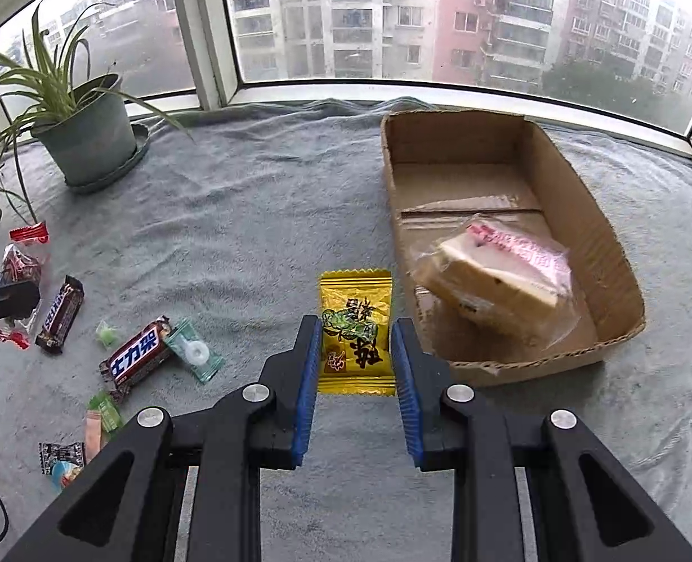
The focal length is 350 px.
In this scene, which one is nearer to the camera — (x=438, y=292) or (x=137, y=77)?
(x=438, y=292)

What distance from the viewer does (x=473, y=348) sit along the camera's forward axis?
0.224 metres

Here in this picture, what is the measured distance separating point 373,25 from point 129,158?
379mm

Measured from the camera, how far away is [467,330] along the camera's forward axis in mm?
230

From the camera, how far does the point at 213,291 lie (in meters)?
0.273

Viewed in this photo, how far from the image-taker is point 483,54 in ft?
1.228

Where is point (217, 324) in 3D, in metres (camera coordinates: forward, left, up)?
(0.255, 0.099, -0.036)

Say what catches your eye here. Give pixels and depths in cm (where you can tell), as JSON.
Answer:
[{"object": "Chinese-labelled bar", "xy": [139, 353], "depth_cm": 22.3}, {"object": "cardboard box", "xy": [615, 244], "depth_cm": 20.8}, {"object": "yellow snack packet", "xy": [356, 335], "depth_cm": 11.7}, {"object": "cable", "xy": [7, 521]}, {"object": "wrapped sandwich", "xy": [496, 278], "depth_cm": 17.1}]

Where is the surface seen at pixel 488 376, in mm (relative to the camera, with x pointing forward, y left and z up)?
(181, -80, -56)

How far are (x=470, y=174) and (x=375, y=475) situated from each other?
29.7cm

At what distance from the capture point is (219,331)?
0.830 feet

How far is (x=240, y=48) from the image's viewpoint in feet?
1.318

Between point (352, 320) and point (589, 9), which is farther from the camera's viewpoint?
point (589, 9)

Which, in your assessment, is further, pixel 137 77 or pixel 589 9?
pixel 137 77

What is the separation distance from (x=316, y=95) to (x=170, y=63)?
0.832 feet

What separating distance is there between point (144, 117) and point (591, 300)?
64.5 cm

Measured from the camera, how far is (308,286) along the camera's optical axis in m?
0.274

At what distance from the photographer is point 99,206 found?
0.346 meters
